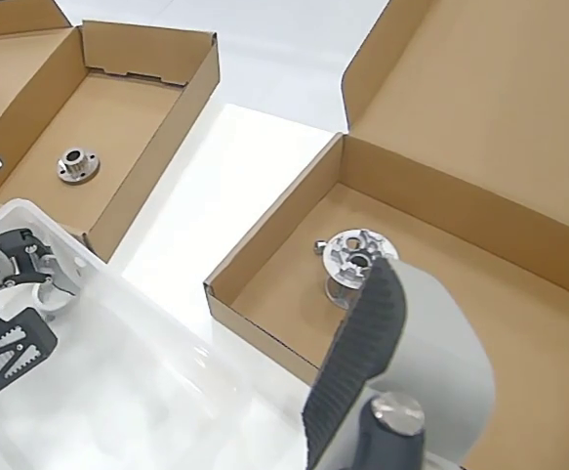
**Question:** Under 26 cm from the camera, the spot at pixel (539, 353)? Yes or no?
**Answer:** no

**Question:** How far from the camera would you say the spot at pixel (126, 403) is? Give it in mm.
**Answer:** roughly 402 mm

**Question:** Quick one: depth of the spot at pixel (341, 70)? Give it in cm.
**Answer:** roughly 139.2 cm

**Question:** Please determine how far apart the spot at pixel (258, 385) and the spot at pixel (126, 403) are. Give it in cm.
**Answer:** roughly 11.8 cm

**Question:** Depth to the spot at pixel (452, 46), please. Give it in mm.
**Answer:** roughly 479 mm

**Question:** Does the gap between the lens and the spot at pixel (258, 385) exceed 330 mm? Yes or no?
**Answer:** yes

